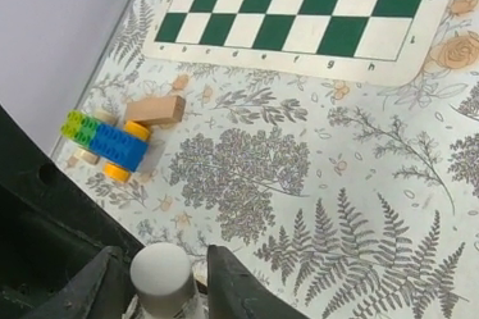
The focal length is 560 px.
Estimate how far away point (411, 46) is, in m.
0.420
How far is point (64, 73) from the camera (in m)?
0.773
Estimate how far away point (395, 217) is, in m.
0.389
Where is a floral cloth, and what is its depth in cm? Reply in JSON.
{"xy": [461, 210], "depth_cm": 36.0}
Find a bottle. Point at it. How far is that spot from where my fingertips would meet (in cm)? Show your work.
Where the fingertips would meet: at (163, 260), depth ≈ 14.9 cm
Bottle: at (163, 278), depth ≈ 13.5 cm
Forward = object depth - fingertip depth = 13.5 - 14.9 = -1.4 cm
Right of the fingertips ≈ 0.0 cm
Down from the fingertips ≈ 0.3 cm
Straight-line distance = √(forward² + right² + down²) = √((-1.4)² + 0.0² + 0.3²) = 1.4 cm
